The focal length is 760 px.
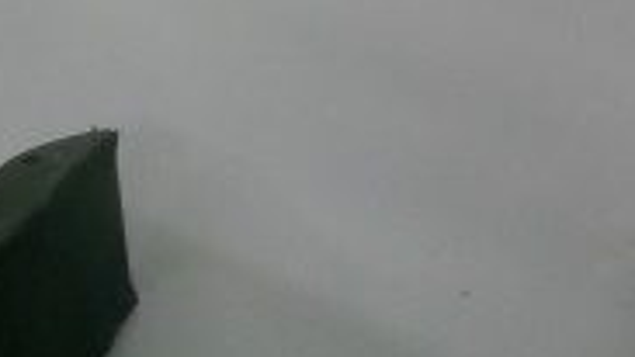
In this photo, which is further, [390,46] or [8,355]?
[390,46]

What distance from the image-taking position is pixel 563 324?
0.308 ft

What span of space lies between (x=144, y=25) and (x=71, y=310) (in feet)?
0.175

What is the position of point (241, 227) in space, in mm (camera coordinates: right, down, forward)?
(-10, 6, 102)

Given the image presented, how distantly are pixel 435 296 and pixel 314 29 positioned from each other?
0.045 m

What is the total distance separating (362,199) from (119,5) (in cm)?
5.1

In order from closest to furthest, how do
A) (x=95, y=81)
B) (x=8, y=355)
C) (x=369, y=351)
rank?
(x=8, y=355) < (x=369, y=351) < (x=95, y=81)

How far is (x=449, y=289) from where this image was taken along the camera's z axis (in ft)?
0.317

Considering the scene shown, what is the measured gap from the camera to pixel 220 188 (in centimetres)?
10.5

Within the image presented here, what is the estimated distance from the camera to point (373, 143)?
0.106m

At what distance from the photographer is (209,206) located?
104 mm

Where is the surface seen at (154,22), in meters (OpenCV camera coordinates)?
(-0.025, -0.024, 0.118)

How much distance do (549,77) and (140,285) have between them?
0.064m

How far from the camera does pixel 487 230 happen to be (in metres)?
0.099

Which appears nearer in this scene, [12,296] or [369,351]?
[12,296]

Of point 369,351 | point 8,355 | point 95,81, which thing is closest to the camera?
point 8,355

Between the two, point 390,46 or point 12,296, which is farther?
point 390,46

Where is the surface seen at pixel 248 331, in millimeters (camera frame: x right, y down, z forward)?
(-8, 19, 98)

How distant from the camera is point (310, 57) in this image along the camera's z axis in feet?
0.369

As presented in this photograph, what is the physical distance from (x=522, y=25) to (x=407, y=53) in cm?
1.8

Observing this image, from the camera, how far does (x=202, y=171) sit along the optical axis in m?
0.106

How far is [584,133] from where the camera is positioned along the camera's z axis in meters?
0.104
